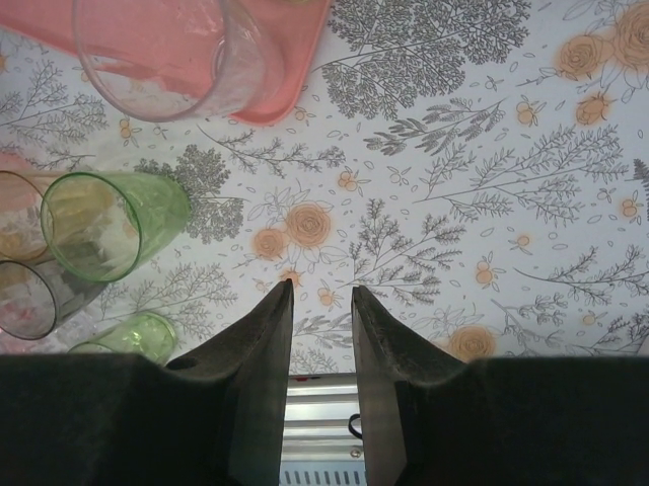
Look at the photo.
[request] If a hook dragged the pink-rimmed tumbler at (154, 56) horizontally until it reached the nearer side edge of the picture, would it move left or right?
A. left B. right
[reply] A.
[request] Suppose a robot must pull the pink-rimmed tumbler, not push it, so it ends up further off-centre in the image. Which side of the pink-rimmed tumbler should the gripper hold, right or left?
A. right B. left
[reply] B.
